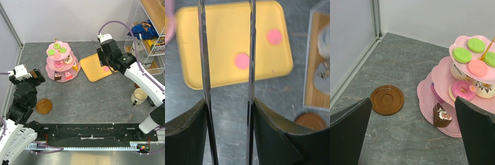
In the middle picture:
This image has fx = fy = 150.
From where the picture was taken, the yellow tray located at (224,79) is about 40.8 cm away.
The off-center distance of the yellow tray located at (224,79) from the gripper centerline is 1.7 cm to the left.
